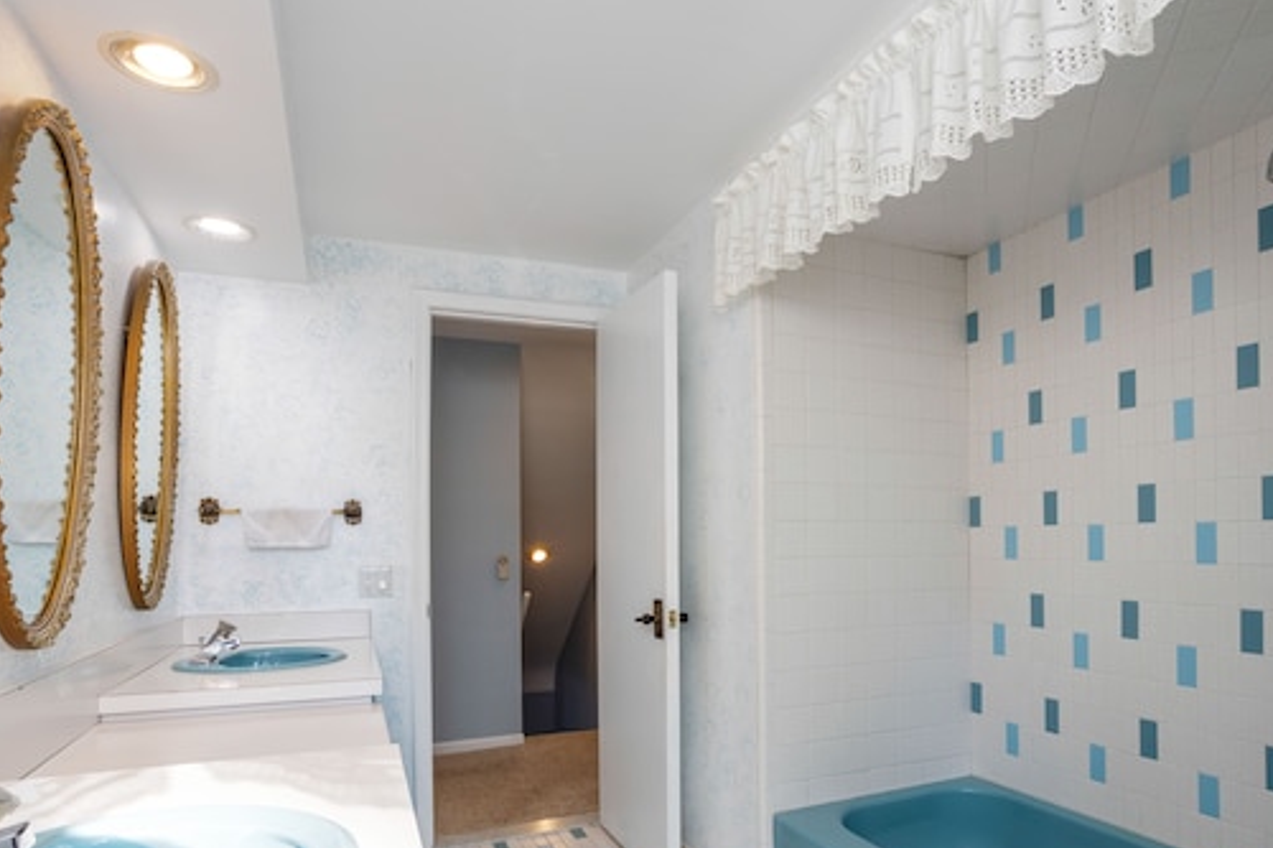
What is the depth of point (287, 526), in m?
2.736
